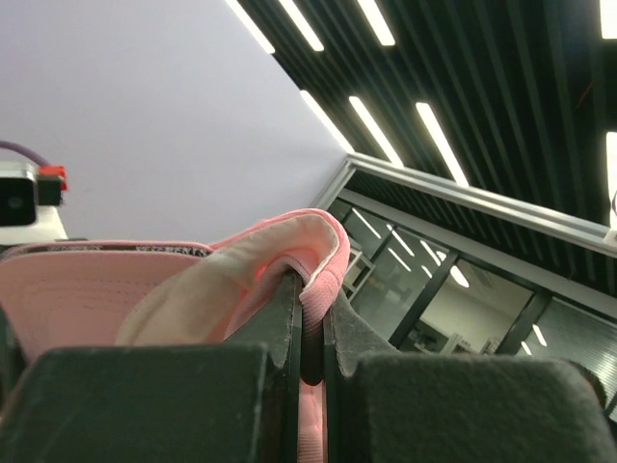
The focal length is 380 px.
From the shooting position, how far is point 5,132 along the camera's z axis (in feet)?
1.79

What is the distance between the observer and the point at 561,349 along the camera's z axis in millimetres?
3338

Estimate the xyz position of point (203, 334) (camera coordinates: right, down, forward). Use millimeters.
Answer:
(-45, 41, 154)

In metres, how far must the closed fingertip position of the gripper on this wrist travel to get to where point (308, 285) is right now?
0.04

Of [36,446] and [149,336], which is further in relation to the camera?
[149,336]

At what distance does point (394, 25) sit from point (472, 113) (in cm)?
71.0

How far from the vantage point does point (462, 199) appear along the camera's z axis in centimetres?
75.8

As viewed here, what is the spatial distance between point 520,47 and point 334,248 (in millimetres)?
2048

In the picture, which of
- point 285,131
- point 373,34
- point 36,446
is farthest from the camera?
point 373,34

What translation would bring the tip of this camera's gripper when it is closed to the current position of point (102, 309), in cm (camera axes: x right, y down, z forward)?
(-9.4, 1.5, 1.8)

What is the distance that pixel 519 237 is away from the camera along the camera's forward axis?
135.67 inches

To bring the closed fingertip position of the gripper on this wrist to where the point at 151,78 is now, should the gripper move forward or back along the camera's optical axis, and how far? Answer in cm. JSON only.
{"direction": "forward", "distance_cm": 48.3}

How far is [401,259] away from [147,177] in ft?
13.00

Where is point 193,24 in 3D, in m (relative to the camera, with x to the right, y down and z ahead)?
(-0.208, -0.361, 0.639)

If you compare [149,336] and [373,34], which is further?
[373,34]

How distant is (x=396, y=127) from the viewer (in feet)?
10.12

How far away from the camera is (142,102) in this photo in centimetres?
63.7

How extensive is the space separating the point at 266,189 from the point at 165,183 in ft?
0.74

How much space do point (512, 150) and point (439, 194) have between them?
78.38 inches

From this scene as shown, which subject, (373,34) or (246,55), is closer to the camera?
(246,55)

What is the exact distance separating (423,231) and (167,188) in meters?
3.94

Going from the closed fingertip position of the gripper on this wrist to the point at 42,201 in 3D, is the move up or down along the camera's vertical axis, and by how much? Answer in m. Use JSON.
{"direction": "up", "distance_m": 0.043}

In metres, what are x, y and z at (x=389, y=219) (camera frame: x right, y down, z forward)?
(0.922, -0.189, 4.609)

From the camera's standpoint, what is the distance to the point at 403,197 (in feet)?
14.06

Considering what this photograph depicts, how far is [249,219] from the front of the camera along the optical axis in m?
0.85

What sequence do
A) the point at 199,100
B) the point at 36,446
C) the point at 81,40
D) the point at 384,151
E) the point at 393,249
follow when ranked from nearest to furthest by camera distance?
the point at 36,446
the point at 81,40
the point at 199,100
the point at 384,151
the point at 393,249

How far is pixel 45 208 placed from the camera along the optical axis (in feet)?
0.91
